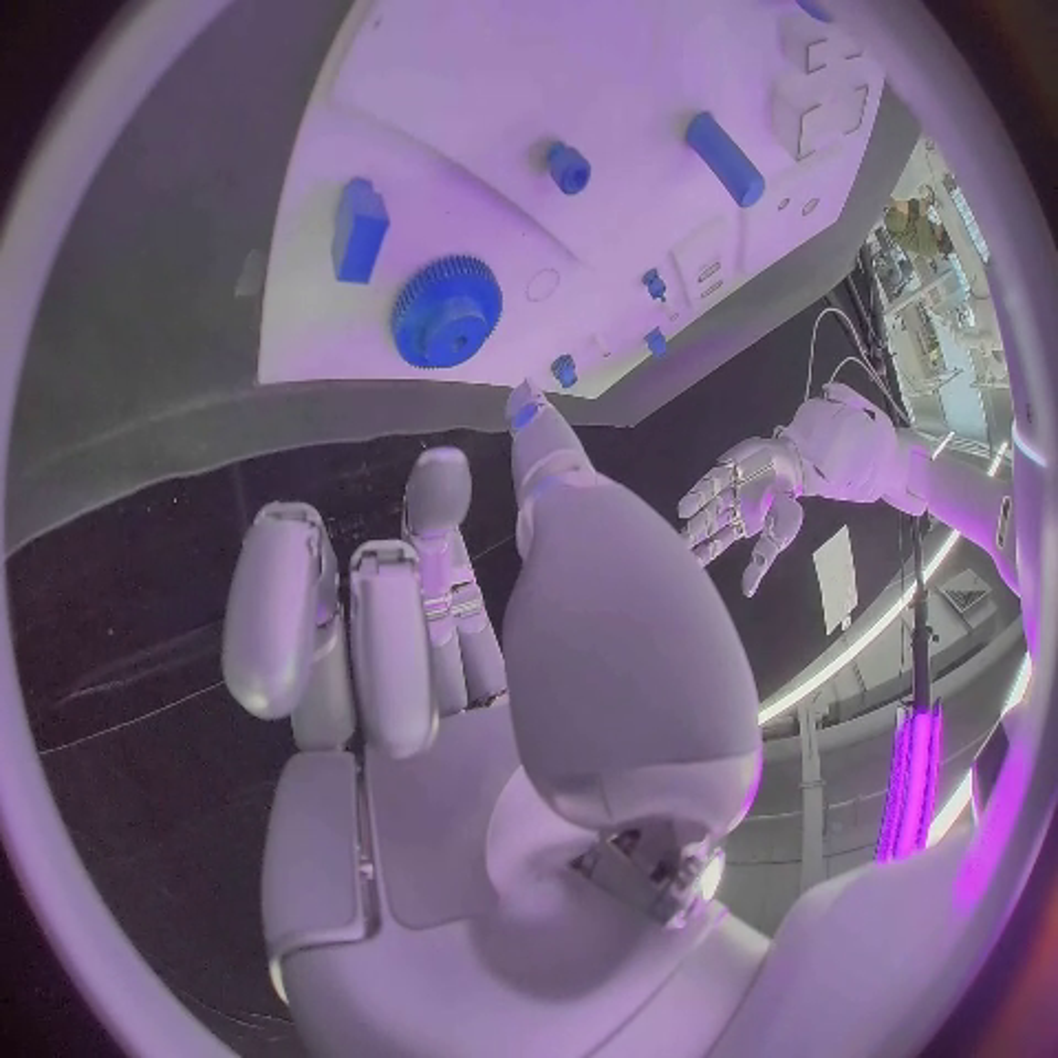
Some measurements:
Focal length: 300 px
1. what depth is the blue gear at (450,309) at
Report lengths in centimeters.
About 12.7cm
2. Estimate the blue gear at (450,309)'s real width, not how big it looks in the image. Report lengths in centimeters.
About 5.9cm
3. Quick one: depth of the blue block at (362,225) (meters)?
About 0.065m
